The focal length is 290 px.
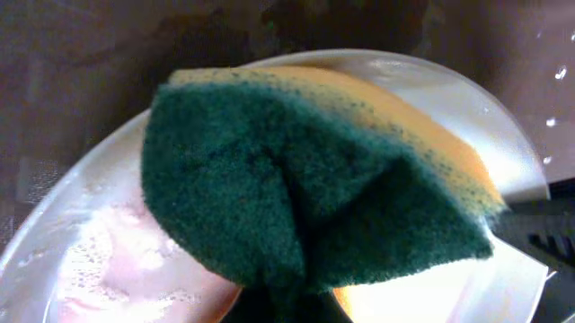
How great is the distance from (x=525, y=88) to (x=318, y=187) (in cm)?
10.8

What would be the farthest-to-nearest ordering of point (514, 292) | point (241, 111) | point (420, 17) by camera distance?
point (514, 292)
point (420, 17)
point (241, 111)

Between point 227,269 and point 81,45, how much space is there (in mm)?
66

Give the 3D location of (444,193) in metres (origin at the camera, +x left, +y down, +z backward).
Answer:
(-0.032, 0.006, -0.060)

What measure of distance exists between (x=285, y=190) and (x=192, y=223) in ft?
0.079

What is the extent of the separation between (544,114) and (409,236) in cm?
10.9

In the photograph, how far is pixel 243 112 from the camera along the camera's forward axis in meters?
0.063

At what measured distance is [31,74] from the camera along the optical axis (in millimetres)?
70

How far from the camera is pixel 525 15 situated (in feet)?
0.351

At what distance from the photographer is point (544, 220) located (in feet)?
0.321

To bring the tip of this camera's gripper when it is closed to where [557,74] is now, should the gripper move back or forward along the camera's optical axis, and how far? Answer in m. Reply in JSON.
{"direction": "forward", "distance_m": 0.024}

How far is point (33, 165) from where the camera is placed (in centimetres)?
7.5

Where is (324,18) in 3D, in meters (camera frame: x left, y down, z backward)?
(-0.011, -0.043, -0.086)

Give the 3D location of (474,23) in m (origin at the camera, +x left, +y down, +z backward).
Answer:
(-0.065, -0.049, -0.102)

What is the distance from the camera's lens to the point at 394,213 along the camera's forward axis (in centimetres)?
6.4

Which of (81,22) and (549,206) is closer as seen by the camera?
(81,22)

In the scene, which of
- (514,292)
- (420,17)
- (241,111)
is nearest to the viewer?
(241,111)

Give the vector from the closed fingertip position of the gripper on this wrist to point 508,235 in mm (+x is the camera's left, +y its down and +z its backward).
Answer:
(-88, -5, -19)

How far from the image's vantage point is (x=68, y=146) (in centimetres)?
7.6

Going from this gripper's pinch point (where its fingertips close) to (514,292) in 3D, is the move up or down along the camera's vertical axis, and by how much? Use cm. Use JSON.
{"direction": "down", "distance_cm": 3.0}

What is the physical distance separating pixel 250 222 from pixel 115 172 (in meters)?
0.043

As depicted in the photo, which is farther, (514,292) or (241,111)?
(514,292)

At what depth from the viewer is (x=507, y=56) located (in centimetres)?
10.9

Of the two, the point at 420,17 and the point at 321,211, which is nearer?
the point at 321,211

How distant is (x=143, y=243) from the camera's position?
0.297ft

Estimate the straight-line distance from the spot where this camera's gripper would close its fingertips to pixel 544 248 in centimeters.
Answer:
9.4

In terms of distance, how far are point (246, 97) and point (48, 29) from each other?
5.1 cm
